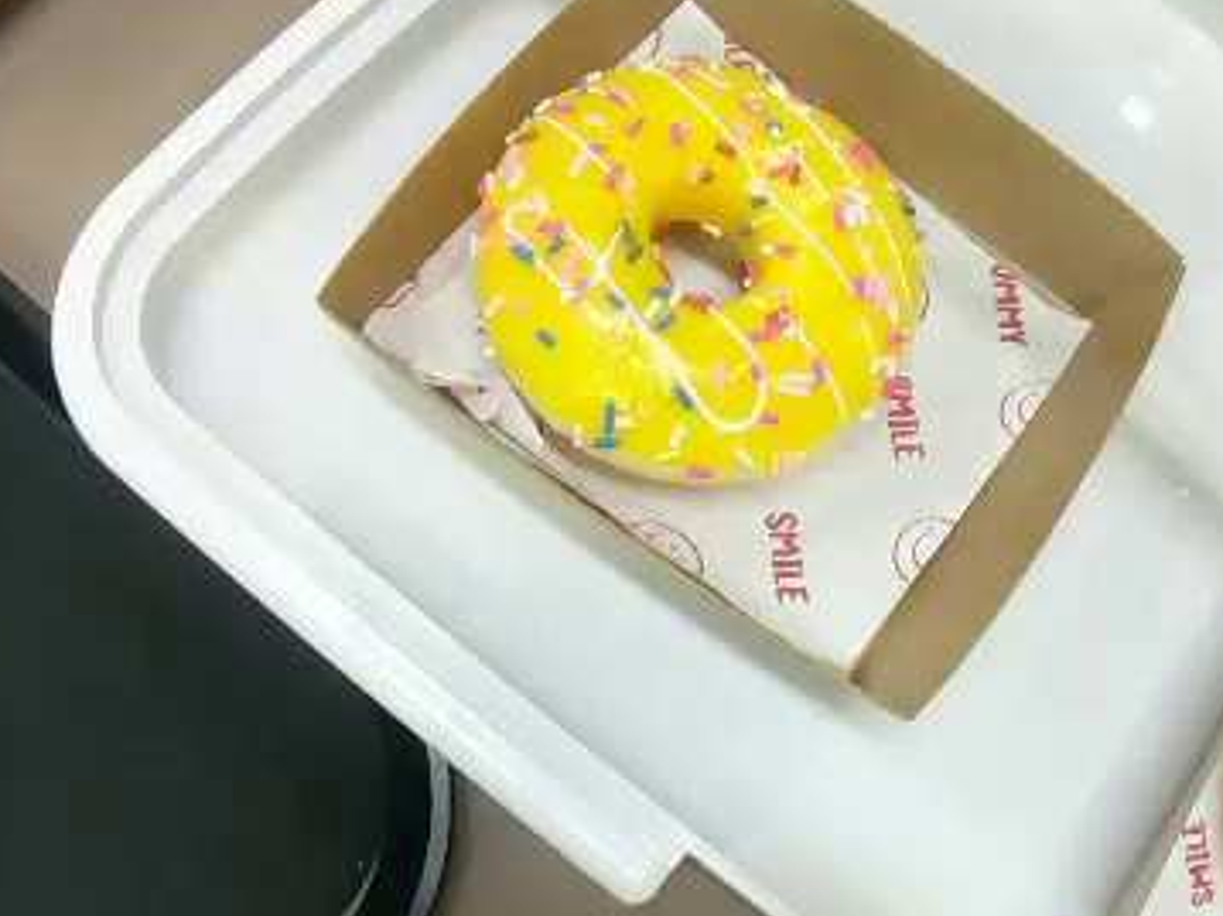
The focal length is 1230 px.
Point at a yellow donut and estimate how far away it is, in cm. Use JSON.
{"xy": [681, 387], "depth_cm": 23.1}
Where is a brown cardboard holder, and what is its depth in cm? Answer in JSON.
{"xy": [1036, 210], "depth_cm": 27.0}
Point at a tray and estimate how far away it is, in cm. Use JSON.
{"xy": [924, 852], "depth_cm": 25.7}
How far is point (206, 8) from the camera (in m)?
0.272
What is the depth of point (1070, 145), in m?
0.296
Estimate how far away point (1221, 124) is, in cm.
30.5
